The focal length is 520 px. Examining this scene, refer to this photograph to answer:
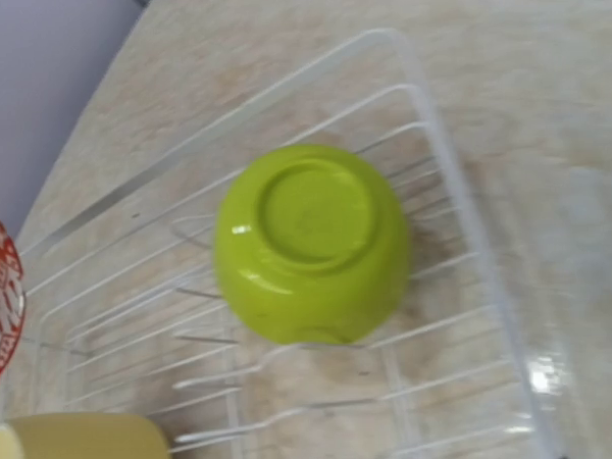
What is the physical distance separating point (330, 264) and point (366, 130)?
0.178 metres

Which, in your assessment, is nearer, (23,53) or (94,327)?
(94,327)

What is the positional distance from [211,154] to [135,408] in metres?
0.235

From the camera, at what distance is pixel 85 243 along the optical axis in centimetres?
54.4

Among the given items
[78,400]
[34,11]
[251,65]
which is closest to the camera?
[78,400]

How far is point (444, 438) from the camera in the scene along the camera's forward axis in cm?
26.0

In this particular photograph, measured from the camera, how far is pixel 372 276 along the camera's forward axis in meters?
0.240

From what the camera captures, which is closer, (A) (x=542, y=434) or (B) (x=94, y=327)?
(A) (x=542, y=434)

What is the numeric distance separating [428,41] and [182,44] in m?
0.346

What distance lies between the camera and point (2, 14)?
62.1cm

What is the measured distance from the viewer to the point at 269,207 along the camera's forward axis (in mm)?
248

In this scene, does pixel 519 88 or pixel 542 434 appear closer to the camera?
pixel 542 434

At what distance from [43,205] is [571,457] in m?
0.656

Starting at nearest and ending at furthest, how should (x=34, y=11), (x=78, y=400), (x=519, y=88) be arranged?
(x=519, y=88) → (x=78, y=400) → (x=34, y=11)

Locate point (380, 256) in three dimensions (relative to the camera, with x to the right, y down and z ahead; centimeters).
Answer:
(3.5, 1.3, 24.0)

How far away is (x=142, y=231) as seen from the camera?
19.24 inches

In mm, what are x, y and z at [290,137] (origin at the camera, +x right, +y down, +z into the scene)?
(-13, -76, 426)

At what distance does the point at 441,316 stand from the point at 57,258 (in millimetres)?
457

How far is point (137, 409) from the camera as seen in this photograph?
1.292 ft

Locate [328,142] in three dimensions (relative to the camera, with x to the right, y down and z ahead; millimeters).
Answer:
(18, -67, 399)

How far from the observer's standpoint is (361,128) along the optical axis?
387 mm

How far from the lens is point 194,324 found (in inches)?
15.63

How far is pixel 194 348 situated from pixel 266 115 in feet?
0.688
